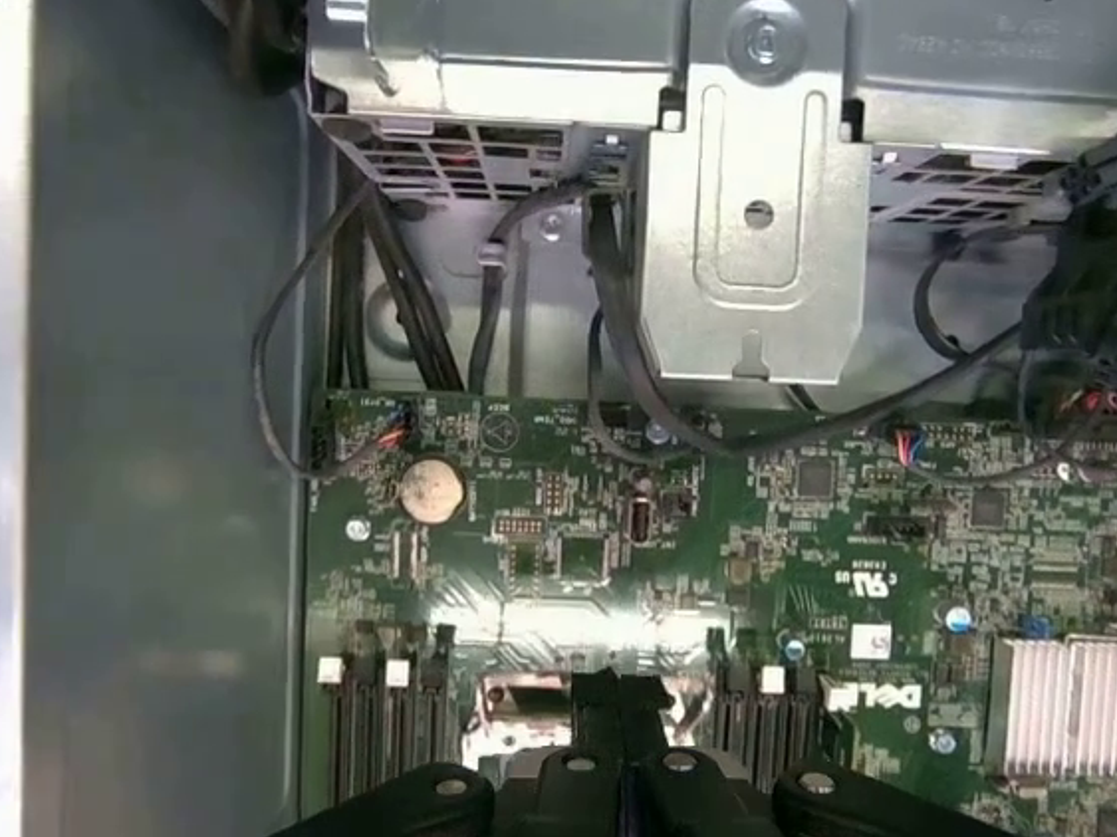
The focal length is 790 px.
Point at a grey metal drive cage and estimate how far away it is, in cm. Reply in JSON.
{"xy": [752, 221], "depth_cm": 17.4}
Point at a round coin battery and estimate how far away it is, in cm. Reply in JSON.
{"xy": [433, 490], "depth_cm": 24.8}
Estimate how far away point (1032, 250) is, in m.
0.270
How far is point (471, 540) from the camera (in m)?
0.256
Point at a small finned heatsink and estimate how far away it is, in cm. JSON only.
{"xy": [1070, 695], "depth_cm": 25.4}
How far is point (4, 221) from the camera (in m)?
0.101
